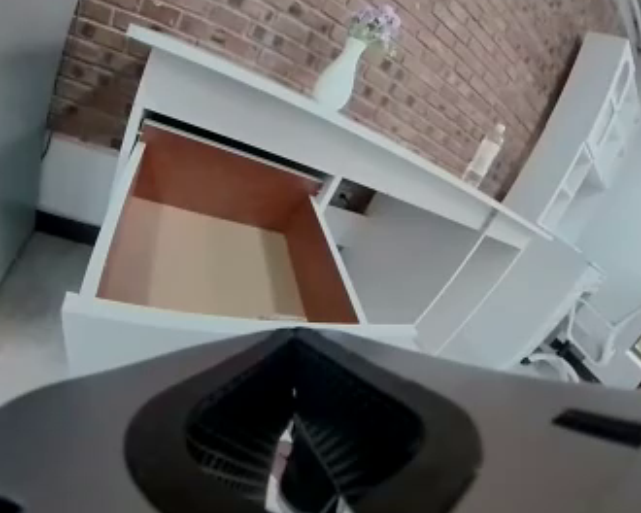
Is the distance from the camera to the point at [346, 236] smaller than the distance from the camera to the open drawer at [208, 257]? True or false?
False.
